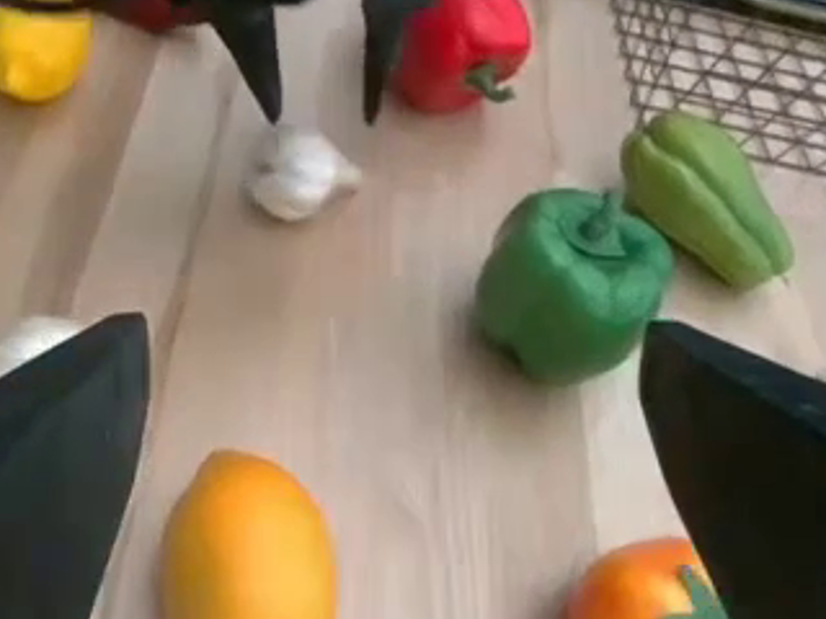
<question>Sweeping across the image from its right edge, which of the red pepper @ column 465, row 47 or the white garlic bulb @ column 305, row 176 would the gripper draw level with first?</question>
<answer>the red pepper</answer>
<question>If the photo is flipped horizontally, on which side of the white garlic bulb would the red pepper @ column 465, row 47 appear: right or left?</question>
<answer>left</answer>
